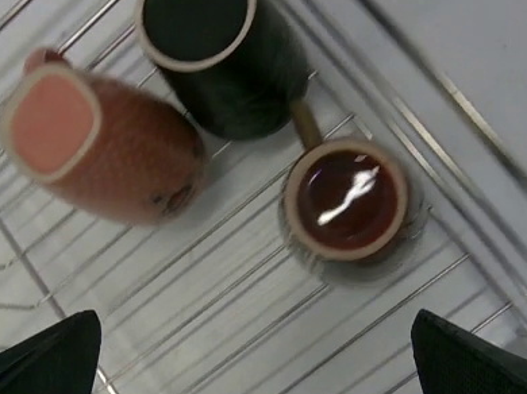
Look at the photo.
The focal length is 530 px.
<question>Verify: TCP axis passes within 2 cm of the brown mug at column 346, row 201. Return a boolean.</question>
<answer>False</answer>
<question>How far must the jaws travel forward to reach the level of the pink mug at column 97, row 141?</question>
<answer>Around 8 cm.</answer>
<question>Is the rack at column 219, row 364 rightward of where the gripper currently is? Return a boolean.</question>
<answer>False</answer>
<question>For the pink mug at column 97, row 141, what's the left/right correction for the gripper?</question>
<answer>6 cm to the left.</answer>
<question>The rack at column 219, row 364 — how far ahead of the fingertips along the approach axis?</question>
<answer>Around 6 cm.</answer>
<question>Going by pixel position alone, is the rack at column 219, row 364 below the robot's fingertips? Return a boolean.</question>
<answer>True.</answer>
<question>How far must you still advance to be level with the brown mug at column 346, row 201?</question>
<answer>Around 5 cm.</answer>
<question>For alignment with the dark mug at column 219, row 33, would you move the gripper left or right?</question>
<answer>Left.</answer>
